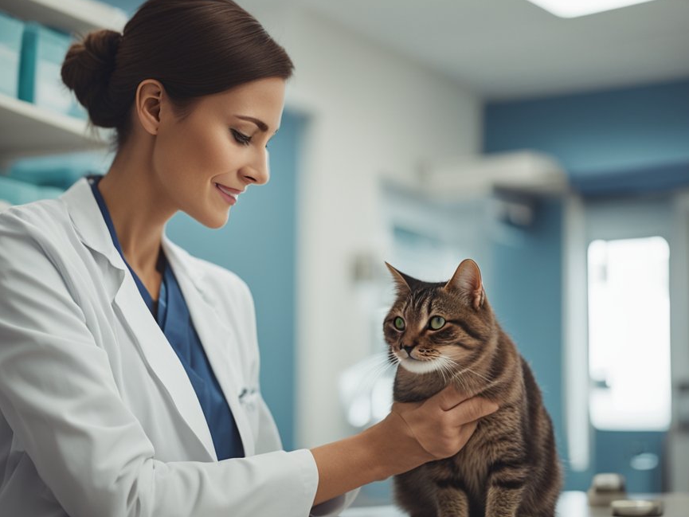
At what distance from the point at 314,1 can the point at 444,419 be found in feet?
10.2

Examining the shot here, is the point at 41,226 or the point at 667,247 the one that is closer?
the point at 41,226

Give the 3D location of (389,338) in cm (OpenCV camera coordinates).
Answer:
(6, 10, 121)

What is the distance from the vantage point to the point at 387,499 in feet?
13.0

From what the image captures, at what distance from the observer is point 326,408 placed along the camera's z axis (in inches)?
162

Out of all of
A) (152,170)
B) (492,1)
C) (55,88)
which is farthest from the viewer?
(492,1)

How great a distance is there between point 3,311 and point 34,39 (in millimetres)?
1554

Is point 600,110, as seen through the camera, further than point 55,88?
Yes

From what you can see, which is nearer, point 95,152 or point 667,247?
point 95,152

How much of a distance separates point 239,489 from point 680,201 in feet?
13.8

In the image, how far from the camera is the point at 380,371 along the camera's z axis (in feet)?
5.69

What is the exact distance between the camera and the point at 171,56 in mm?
1419

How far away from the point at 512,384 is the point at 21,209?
681mm

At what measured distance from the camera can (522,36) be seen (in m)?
4.29

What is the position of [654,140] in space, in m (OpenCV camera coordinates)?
(1.60, -0.61, 4.85)

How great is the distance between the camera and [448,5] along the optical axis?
3.95 m

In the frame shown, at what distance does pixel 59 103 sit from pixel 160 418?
152 centimetres

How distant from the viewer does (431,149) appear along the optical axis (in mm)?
4954

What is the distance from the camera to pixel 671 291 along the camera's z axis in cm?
481

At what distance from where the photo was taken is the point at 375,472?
3.89 ft

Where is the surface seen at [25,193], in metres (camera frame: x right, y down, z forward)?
(-0.83, -0.17, 2.45)

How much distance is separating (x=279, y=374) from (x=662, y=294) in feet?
7.02

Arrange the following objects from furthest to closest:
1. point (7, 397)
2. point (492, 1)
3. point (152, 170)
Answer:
point (492, 1) > point (152, 170) > point (7, 397)
